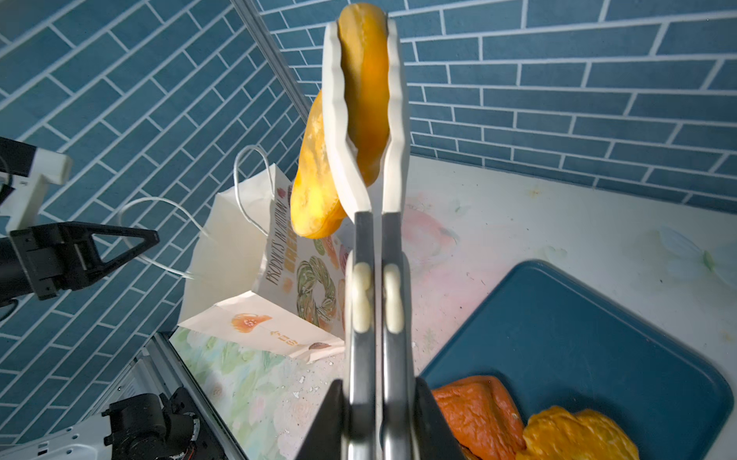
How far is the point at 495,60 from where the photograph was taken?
1.450ft

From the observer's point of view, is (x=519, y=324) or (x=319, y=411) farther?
(x=519, y=324)

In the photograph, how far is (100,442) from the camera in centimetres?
37.8

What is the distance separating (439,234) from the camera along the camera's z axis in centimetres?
55.5

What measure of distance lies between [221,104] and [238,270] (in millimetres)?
478

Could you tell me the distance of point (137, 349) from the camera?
69.7 cm

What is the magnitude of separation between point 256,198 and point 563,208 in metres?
0.555

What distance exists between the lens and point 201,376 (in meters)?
0.591

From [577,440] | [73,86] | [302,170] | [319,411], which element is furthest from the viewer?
[73,86]

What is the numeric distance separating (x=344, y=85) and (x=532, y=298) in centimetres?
44.0

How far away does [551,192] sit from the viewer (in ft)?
1.682

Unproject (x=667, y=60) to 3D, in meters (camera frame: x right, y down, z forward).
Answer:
(0.367, -0.197, 0.325)

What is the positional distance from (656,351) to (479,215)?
31.6cm

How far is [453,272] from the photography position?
49.9 cm

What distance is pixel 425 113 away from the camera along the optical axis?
0.613 m

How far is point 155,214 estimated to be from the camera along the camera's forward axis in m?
0.647

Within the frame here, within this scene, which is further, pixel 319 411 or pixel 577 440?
pixel 577 440

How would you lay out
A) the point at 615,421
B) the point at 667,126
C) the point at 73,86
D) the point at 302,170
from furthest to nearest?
the point at 73,86
the point at 667,126
the point at 615,421
the point at 302,170

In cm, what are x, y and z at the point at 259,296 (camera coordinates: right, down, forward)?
(-12.3, 7.2, 30.0)

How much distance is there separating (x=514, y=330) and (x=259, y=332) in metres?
0.385

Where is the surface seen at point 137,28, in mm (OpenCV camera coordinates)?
(-456, -372, 552)

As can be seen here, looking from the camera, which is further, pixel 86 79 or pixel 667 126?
pixel 86 79

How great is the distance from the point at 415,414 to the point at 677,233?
0.574m
